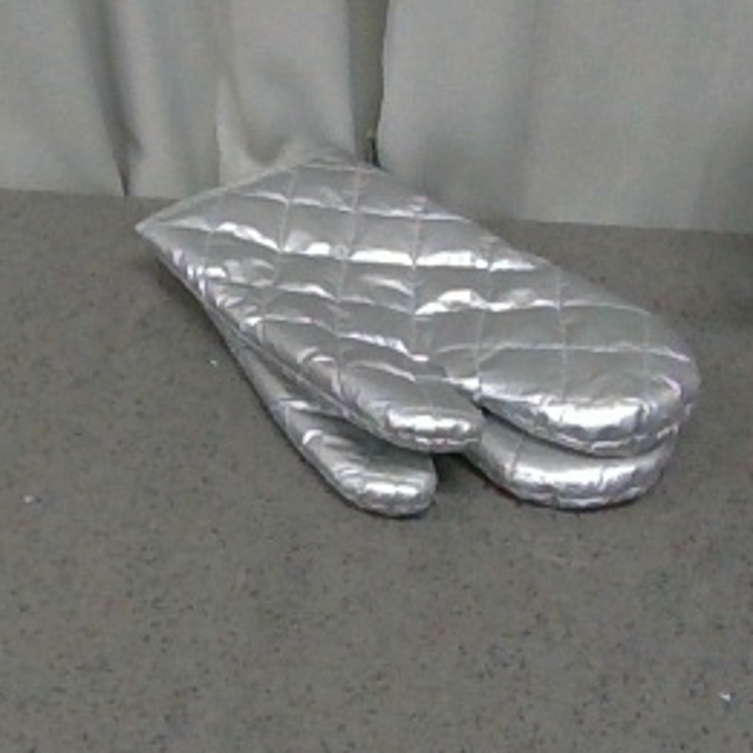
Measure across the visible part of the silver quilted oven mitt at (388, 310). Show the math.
Physical size ≈ 27.2 cm
Edge pixels: (182, 201), (663, 457)
Size in the image = √((663 − 182)² + (457 − 201)²) = 545 px
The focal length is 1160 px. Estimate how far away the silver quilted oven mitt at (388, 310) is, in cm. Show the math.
Depth = focal length × physical size / size in the image = 1160 × 27.2 / 545 = 57.9 cm
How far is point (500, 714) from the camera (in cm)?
40.7
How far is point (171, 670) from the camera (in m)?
0.418
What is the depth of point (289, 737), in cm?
39.6
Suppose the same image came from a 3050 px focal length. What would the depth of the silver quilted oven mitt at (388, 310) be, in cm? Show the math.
Depth = focal length × physical size / size in the image = 3050 × 27.2 / 545 = 152.2 cm
